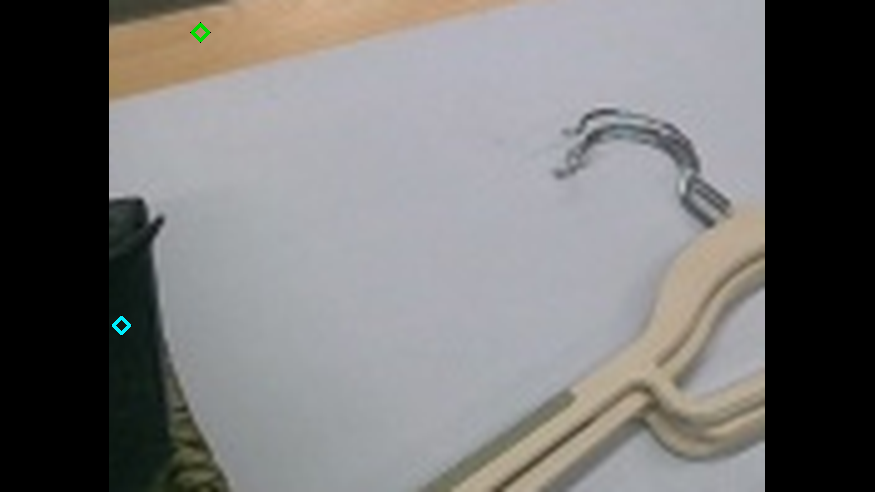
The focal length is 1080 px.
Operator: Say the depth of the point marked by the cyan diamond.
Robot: About 0.084 m.
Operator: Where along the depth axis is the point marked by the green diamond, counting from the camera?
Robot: About 0.533 m.
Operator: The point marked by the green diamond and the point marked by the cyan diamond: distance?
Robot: About 0.472 m.
